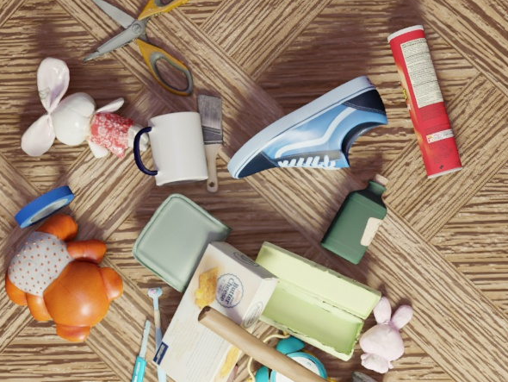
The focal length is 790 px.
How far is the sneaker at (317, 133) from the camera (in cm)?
113.1
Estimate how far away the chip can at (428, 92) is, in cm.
115.1
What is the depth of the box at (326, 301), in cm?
116.7
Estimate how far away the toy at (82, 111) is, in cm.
119.3
